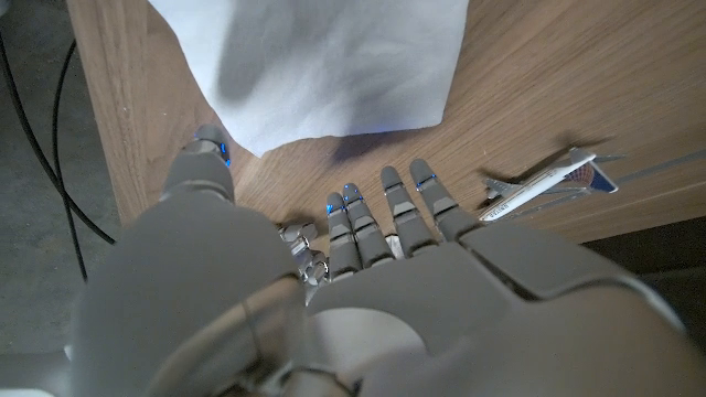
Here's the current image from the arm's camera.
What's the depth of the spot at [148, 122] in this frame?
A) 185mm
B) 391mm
A) 185mm
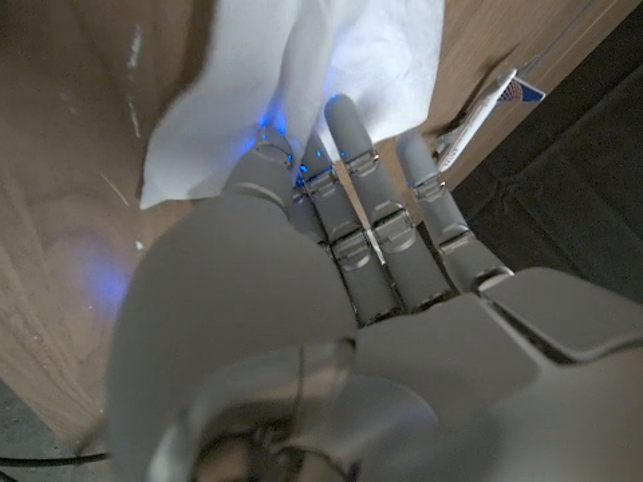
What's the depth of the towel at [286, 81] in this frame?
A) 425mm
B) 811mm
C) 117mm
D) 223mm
C) 117mm
